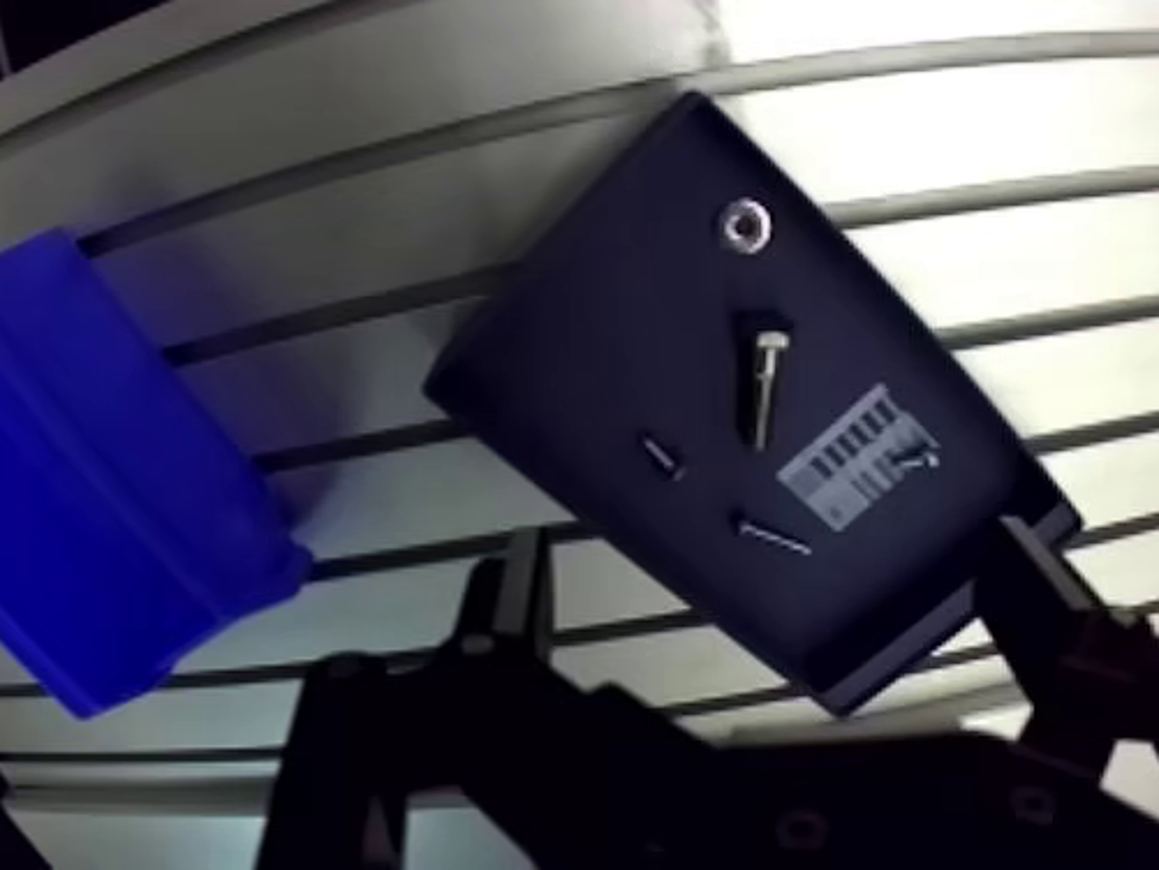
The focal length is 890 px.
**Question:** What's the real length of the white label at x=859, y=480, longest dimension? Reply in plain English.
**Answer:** Roughly 50 mm at its longest.

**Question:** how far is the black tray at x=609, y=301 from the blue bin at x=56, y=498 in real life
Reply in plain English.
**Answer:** approx 248 mm

